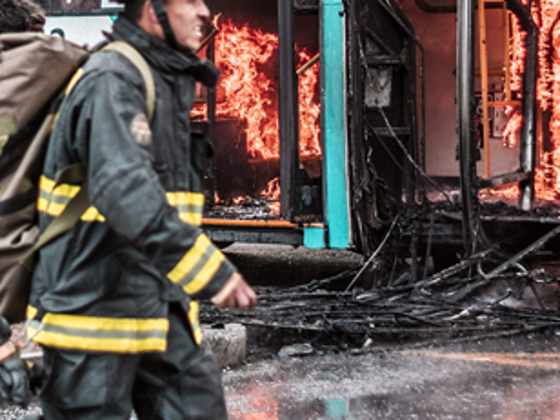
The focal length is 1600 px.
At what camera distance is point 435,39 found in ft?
37.3

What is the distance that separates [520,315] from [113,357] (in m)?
5.37

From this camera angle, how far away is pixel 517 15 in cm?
934

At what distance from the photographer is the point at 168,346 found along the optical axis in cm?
408

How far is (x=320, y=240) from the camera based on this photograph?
31.9ft

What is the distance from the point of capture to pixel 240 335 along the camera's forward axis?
7.85 m

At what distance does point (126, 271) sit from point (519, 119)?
6488 millimetres

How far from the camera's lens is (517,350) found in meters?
8.34

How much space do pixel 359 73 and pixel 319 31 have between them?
468 mm

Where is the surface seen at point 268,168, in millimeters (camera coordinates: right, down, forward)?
(-78, -269, 10285)

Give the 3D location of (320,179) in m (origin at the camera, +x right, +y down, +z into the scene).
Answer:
(0.24, -0.19, 9.74)

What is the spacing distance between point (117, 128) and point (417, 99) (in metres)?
6.25

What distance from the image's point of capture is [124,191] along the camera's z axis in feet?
12.3

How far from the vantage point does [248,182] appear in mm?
10317

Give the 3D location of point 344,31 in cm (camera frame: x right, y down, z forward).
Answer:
(38, -105, 945)

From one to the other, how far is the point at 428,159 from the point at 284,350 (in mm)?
3175

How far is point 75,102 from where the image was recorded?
3979 mm
